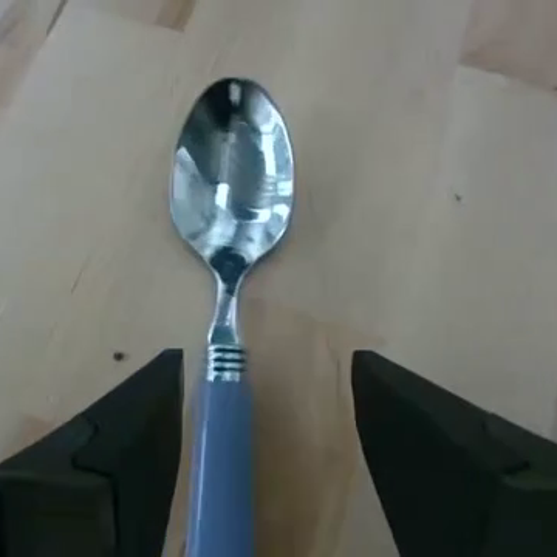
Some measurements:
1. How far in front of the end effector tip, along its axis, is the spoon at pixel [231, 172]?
Around 0.044 m forward.
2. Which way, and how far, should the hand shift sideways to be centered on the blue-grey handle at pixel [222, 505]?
It's 0.011 m left.
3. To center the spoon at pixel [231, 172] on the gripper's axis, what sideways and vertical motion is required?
The gripper should go 0.008 m left and 0.037 m up.
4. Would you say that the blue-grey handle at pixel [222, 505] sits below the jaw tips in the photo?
Yes.
